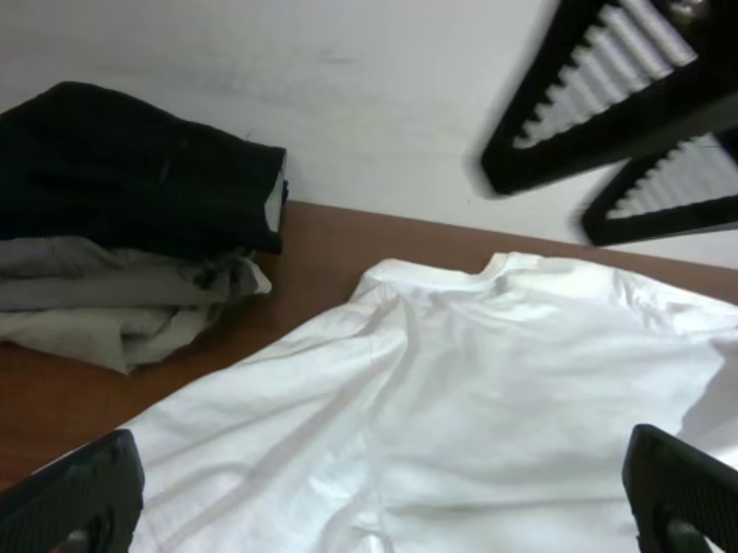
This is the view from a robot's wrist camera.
Is the dark cloth at (x=86, y=166) placed to the left of the hand? Return JSON.
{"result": true}
From the viewpoint of the camera, is the dark cloth at (x=86, y=166) to the right or left of the white cloth at (x=418, y=430)? Return JSON.
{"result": "left"}
To reach the dark cloth at (x=86, y=166), which vertical direction in the picture must the white cloth at (x=418, y=430) travel? Return JSON.
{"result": "up"}
